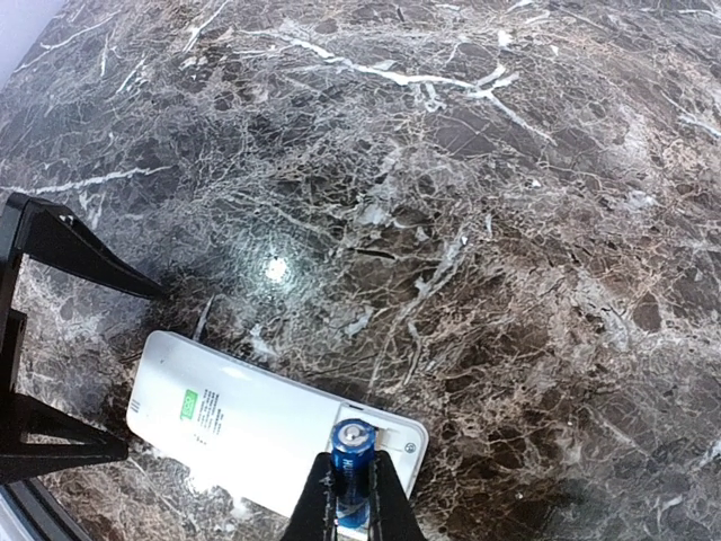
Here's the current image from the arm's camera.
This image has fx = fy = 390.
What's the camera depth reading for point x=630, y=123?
Around 15.7 cm.
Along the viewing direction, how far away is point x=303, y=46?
Its depth is about 22.2 cm.
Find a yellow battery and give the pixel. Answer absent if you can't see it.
absent
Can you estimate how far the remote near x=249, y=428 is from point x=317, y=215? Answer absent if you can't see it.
Estimated: 10.2 cm.
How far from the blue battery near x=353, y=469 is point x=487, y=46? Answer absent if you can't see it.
Approximately 22.1 cm.
